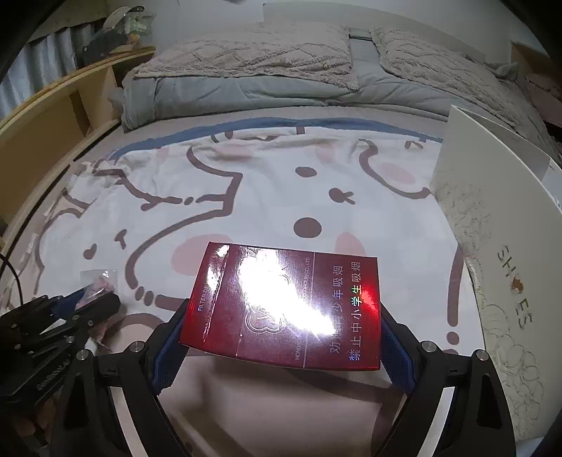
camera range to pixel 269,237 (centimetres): 19
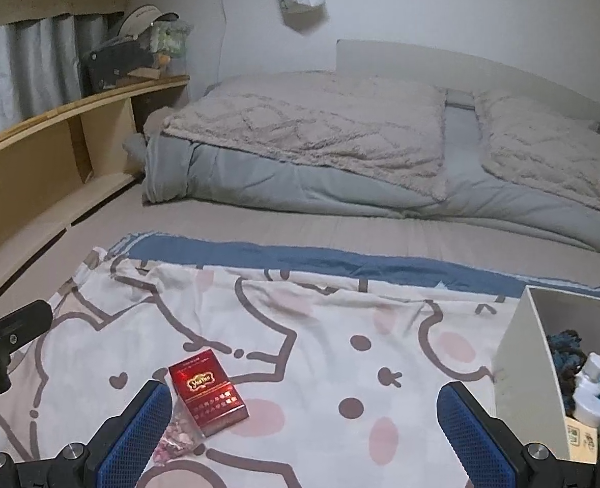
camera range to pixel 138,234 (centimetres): 58
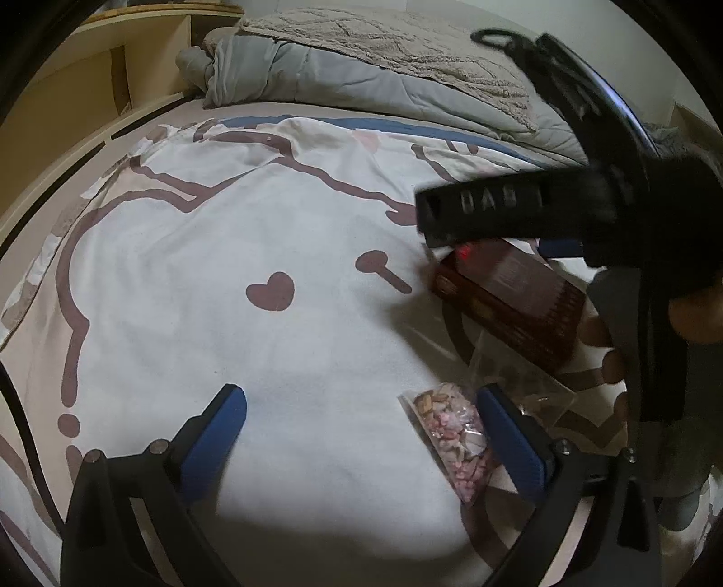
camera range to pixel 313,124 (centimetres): 21
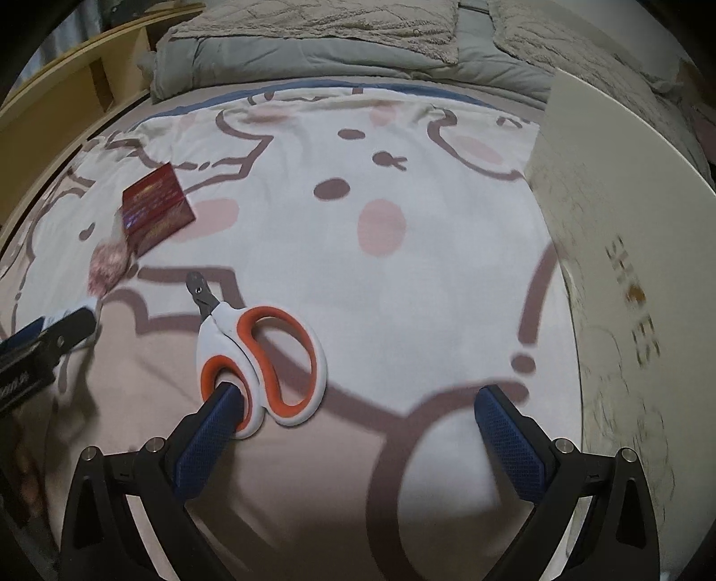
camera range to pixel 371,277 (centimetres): 13
